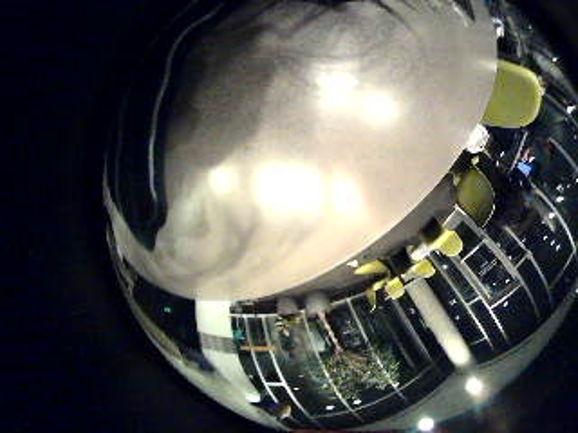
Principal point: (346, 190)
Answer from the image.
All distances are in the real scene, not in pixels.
For the log: distance between pixel 360,311 and pixel 447,291?
=> About 3.29 m.
quick check: pixel 456,208 or pixel 374,96 closer to cam?
=> Pixel 374,96.
how far is it pixel 374,193 to pixel 427,230
=> About 2.78 m.
pixel 427,230 vs pixel 374,193, which is further away
=> Pixel 427,230.
For this image, is the camera closer to pixel 360,311 or not, when compared with pixel 320,192? True or false?
=> False.
